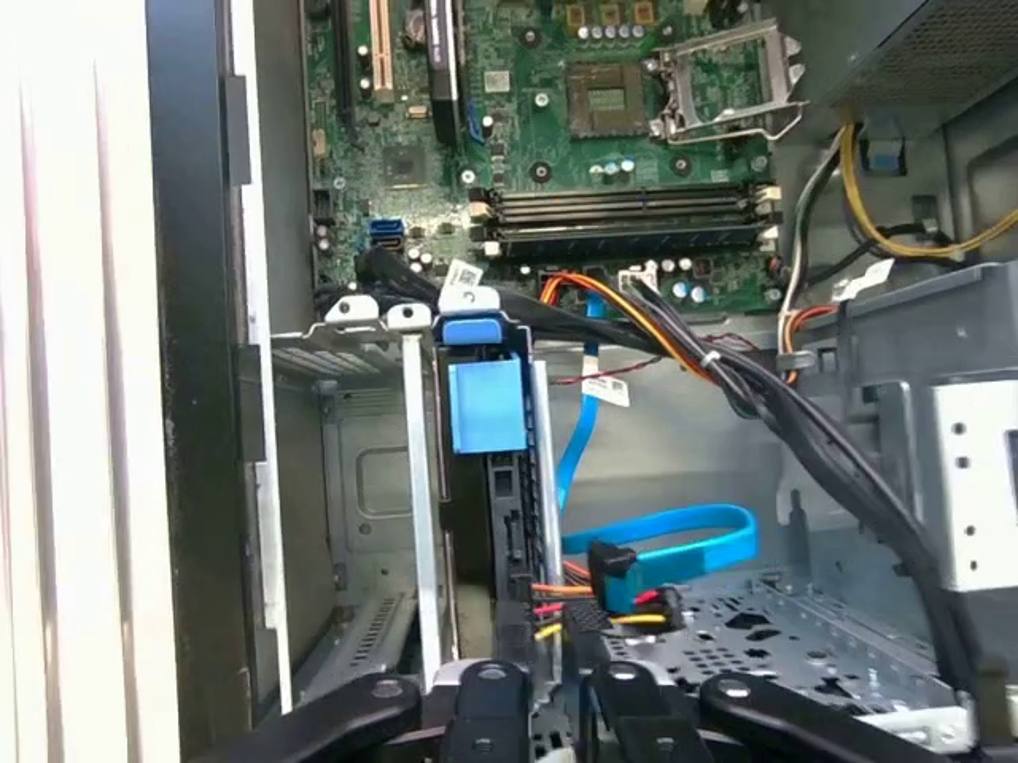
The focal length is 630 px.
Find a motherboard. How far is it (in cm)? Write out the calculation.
Location: (520, 142)
Edges: (310, 156), (770, 156)
Span in pixels = 770 - 310 = 460 px
Actual span ~ 24.4 cm
Depth = focal length * actual span / span in pixels = 630 * 24.4 / 460 = 33.4 cm
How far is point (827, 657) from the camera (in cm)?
24.1
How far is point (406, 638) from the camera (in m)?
0.252
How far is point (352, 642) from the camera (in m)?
0.248
